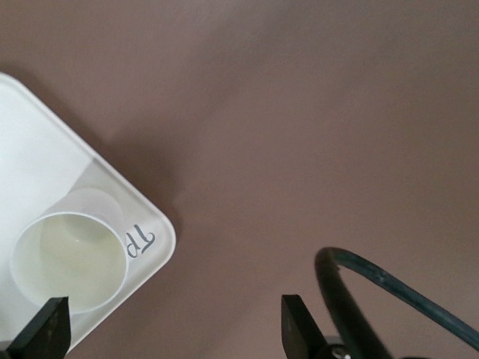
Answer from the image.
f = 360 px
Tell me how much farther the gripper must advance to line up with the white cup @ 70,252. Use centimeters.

about 15.7 cm

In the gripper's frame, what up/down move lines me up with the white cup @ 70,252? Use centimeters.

3.3 cm down

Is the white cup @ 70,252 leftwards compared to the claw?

yep

